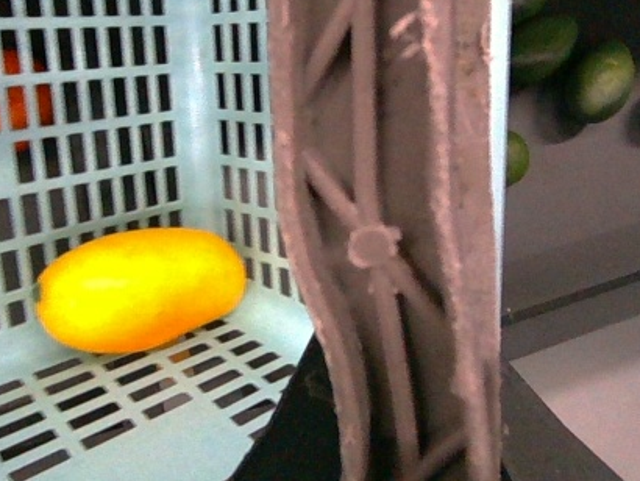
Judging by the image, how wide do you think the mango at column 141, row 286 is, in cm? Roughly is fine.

6 cm.

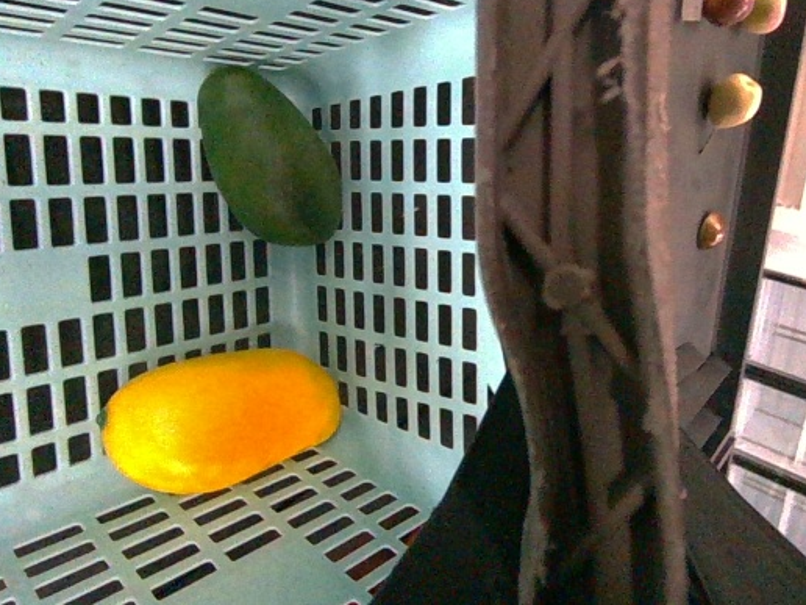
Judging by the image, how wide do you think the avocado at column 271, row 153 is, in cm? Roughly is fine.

6 cm.

